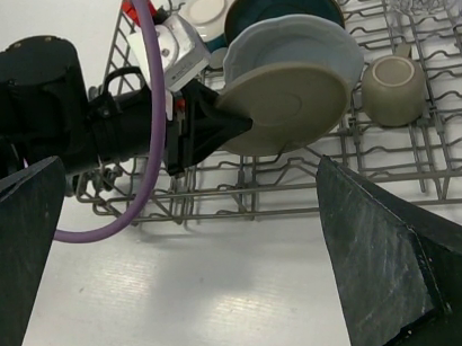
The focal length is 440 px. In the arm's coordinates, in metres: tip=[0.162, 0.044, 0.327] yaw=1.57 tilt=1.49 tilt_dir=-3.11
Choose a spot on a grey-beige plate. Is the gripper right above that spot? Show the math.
Grey-beige plate: pixel (293, 100)
Going straight down, the gripper lands at: (322, 329)
Gap right in the picture ≈ 0.011 m (measured parallel to the ground, though from here the point appears left of the landing spot)
Gap up in the picture ≈ 0.191 m
Picture right, in the arm's axes = (cos(yaw), sin(yaw)) = (cos(1.57), sin(1.57)) = (0.001, 1.000)
Picture up, in the arm's axes = (-sin(yaw), cos(yaw)) = (-1.000, 0.001)
Move = gap right · picture right + gap up · picture up = 0.011 · (0.001, 1.000) + 0.191 · (-1.000, 0.001) = (-0.191, 0.011) m
New position = tip + move = (0.162, 0.044) + (-0.191, 0.011) = (-0.029, 0.055) m
Length of the move = √((-0.191)² + 0.011²) = 0.191 m
Lined up (within 0.02 m)? 0.191 ≥ 0.02, so no
